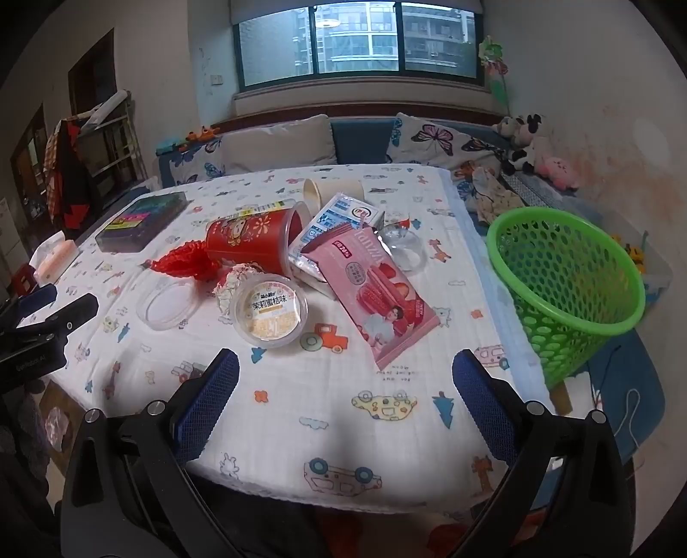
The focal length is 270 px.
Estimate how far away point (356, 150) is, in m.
1.262
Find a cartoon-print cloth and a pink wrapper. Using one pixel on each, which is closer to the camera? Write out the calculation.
Cartoon-print cloth: pixel (313, 425), depth: about 17.8 cm
Pink wrapper: pixel (390, 314), depth: about 22.2 cm
Compare the depths: 17.8 < 22.2
Answer: cartoon-print cloth
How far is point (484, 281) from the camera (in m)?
0.284
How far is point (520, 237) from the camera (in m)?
0.376
